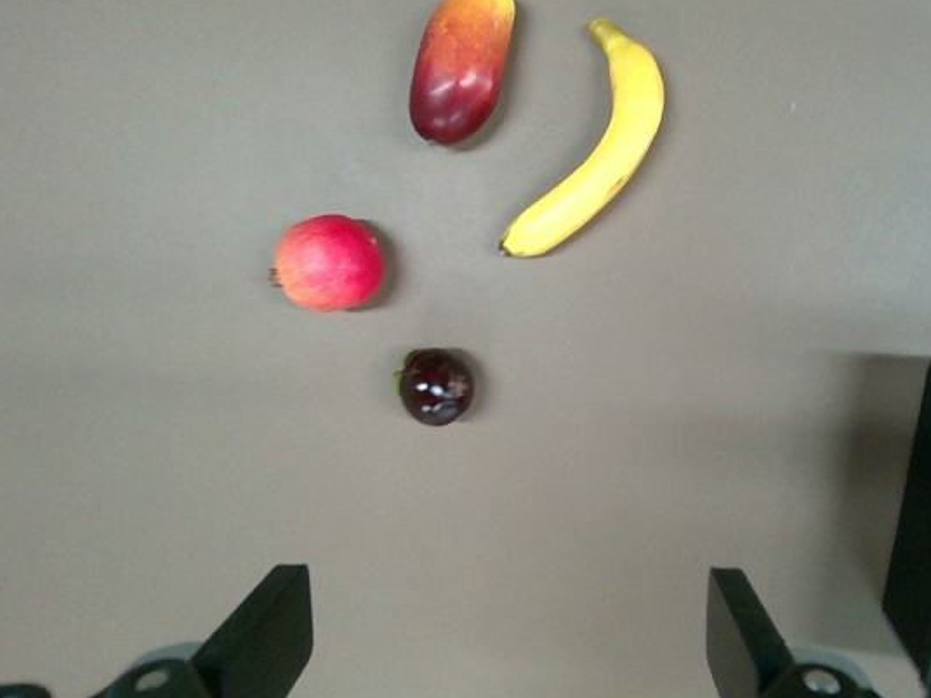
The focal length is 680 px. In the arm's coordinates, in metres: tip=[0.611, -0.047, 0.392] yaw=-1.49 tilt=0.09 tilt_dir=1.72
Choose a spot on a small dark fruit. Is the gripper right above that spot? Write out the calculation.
Small dark fruit: pixel (435, 375)
Going straight down, the gripper lands at: (580, 377)
Gap right in the image: about -0.109 m
Gap up in the image: about 0.009 m
Image right, in the arm's axes = (cos(yaw), sin(yaw)) = (cos(-1.49), sin(-1.49)) = (0.081, -0.997)
Image up, in the arm's axes = (-sin(yaw), cos(yaw)) = (0.997, 0.081)
Move = gap right * image right + gap up * image up = -0.109 * (0.081, -0.997) + 0.009 * (0.997, 0.081) = (0.000, 0.109) m
Goal = tip + move = (0.611, -0.047) + (0.000, 0.109) = (0.611, 0.062) m
Distance to move = sqrt(0.000^2 + 0.109^2) = 0.109 m
Lined up (within 0.02 m)? 0.109 >= 0.02, so no
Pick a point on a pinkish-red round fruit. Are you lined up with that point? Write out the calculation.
Pinkish-red round fruit: pixel (327, 269)
Going straight down, the gripper lands at: (580, 377)
Gap right in the image: about -0.183 m
Gap up in the image: about 0.091 m
Image right, in the arm's axes = (cos(yaw), sin(yaw)) = (cos(-1.49), sin(-1.49)) = (0.081, -0.997)
Image up, in the arm's axes = (-sin(yaw), cos(yaw)) = (0.997, 0.081)
Move = gap right * image right + gap up * image up = -0.183 * (0.081, -0.997) + 0.091 * (0.997, 0.081) = (0.076, 0.190) m
Goal = tip + move = (0.611, -0.047) + (0.076, 0.190) = (0.687, 0.143) m
Distance to move = sqrt(0.076^2 + 0.190^2) = 0.205 m
Lined up (within 0.02 m)? 0.205 >= 0.02, so no
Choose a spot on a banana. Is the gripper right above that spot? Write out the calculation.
Banana: pixel (567, 209)
Going straight down, the gripper lands at: (580, 377)
Gap right in the image: about -0.005 m
Gap up in the image: about 0.133 m
Image right, in the arm's axes = (cos(yaw), sin(yaw)) = (cos(-1.49), sin(-1.49)) = (0.081, -0.997)
Image up, in the arm's axes = (-sin(yaw), cos(yaw)) = (0.997, 0.081)
Move = gap right * image right + gap up * image up = -0.005 * (0.081, -0.997) + 0.133 * (0.997, 0.081) = (0.132, 0.016) m
Goal = tip + move = (0.611, -0.047) + (0.132, 0.016) = (0.743, -0.031) m
Distance to move = sqrt(0.132^2 + 0.016^2) = 0.133 m
Lined up (within 0.02 m)? 0.133 >= 0.02, so no
